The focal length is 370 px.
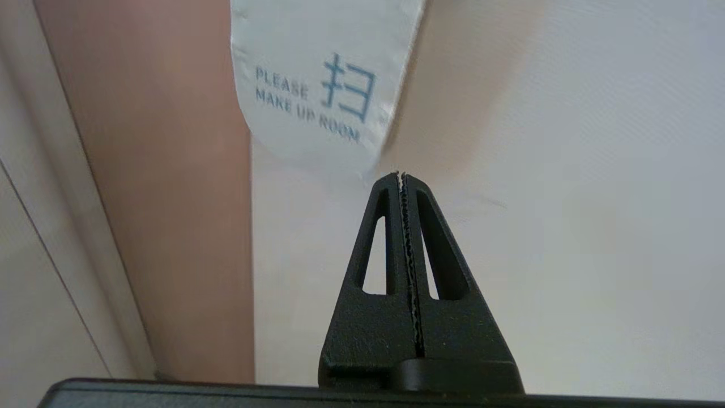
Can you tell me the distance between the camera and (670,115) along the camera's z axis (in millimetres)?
183

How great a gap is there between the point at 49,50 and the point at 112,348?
493mm

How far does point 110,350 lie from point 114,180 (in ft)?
1.09

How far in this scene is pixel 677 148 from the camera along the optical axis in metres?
0.19

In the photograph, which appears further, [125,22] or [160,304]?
[160,304]

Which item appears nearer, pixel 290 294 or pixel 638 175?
pixel 638 175

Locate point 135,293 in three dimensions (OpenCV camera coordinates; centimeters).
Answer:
(-42.7, 16.5, 67.4)

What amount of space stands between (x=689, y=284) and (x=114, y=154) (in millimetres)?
604

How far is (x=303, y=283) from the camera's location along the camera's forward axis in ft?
1.20

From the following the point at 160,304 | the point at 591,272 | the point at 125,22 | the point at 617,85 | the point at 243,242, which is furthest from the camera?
the point at 160,304

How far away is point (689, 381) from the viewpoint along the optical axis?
0.26 metres

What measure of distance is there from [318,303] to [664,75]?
31.9cm

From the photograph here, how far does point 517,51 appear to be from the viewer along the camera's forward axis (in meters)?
0.19

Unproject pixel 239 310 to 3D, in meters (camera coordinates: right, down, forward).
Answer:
(-0.198, 0.168, 0.581)

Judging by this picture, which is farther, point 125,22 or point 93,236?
point 93,236

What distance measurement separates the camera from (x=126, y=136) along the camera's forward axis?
1.489ft

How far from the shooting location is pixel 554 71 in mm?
192

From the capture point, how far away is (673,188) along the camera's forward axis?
20.0 cm

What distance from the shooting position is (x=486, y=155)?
232 mm

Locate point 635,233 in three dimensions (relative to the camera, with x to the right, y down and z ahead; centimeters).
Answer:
(16.5, 1.7, 22.0)

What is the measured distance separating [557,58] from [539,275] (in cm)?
14.8

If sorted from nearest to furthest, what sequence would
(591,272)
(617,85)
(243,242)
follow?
(617,85), (591,272), (243,242)

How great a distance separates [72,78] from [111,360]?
0.49 meters
